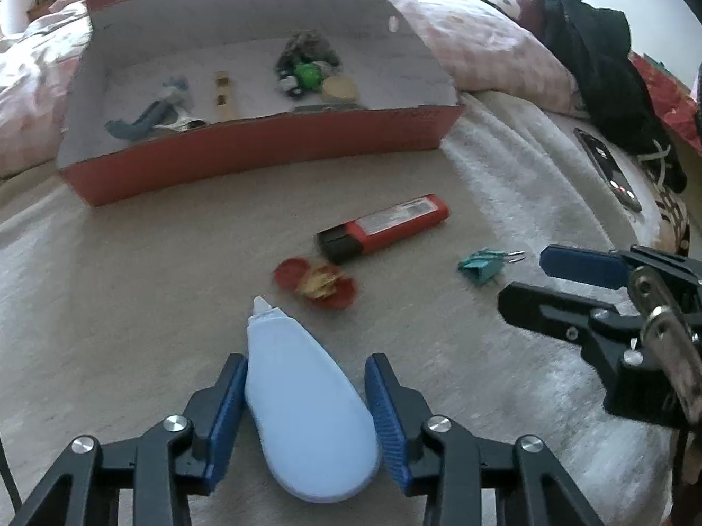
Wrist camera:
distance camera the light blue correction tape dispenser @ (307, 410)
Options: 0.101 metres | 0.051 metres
0.101 metres

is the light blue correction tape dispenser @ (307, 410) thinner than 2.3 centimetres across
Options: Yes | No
No

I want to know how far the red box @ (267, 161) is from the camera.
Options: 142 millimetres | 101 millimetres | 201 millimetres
201 millimetres

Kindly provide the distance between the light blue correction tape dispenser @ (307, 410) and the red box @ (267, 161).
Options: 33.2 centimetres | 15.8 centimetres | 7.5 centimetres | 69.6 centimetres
15.8 centimetres

